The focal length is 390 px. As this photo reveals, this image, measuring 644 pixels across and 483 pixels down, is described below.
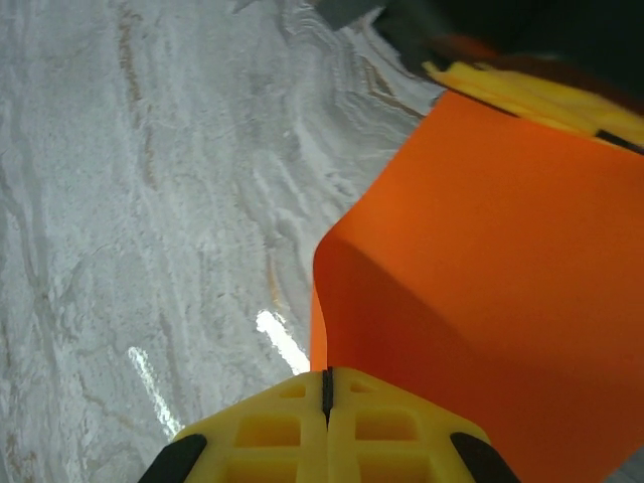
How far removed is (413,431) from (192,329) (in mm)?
114

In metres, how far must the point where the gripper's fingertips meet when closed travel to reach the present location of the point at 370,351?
0.031

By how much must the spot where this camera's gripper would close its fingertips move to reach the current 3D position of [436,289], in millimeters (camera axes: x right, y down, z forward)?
(32, -22, 21)

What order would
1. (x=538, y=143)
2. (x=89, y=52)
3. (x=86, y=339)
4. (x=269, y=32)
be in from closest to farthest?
(x=538, y=143), (x=269, y=32), (x=86, y=339), (x=89, y=52)

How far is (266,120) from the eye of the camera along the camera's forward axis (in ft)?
0.521

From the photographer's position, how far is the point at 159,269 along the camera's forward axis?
174 mm

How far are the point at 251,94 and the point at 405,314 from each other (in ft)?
0.364

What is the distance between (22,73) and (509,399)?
0.347 m

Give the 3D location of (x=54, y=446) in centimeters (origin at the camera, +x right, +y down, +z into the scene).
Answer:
(-12.9, 9.8, 18.7)

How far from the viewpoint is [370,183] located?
0.434 feet

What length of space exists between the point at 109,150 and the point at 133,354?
109 millimetres

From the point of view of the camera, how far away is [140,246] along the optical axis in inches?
7.17

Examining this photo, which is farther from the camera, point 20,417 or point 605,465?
point 20,417

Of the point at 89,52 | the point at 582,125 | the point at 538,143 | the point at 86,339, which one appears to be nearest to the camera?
the point at 582,125

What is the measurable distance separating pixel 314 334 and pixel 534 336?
2.60 inches

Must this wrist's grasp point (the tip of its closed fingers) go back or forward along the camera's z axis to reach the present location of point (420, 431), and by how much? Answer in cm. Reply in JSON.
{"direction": "back", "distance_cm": 2.9}

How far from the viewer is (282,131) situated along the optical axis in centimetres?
15.4

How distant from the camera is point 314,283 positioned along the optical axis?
13.5 centimetres

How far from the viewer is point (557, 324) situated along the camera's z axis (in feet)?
0.320

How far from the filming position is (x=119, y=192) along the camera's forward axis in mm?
197

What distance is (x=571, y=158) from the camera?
10.1 centimetres

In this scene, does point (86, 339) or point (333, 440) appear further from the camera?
point (86, 339)

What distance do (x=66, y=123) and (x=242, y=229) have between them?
0.519 feet

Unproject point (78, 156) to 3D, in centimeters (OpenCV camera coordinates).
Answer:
(-13.8, -4.8, 22.0)

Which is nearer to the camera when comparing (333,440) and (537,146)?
(333,440)

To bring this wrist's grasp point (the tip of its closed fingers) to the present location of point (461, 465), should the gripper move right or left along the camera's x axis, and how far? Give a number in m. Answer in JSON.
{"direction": "right", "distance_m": 0.018}

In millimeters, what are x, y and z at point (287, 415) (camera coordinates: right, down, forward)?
(-7, 31, 71)
